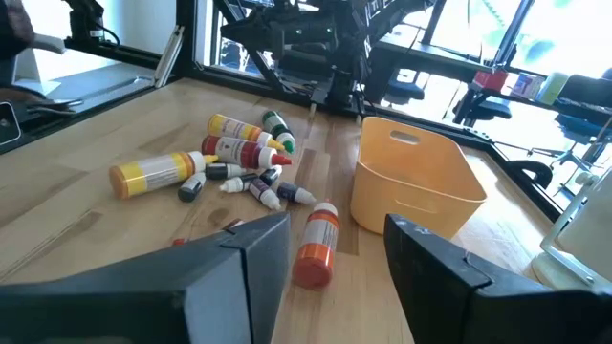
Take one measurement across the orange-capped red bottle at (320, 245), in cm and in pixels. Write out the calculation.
True size ≈ 3.0 cm
Edge pixels: (302, 243), (335, 248)
Size in the image = √((335 − 302)² + (248 − 243)²) = 33 px
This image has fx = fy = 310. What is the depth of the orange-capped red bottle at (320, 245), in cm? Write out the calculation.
Depth = focal length × true size ÷ size in the image = 310 × 3.0 ÷ 33 = 28.2 cm
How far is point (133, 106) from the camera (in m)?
0.516
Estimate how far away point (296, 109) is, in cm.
68.5
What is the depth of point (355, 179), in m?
0.347
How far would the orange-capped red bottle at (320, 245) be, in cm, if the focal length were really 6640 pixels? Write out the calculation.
Depth = focal length × true size ÷ size in the image = 6640 × 3.0 ÷ 33 = 603.6 cm
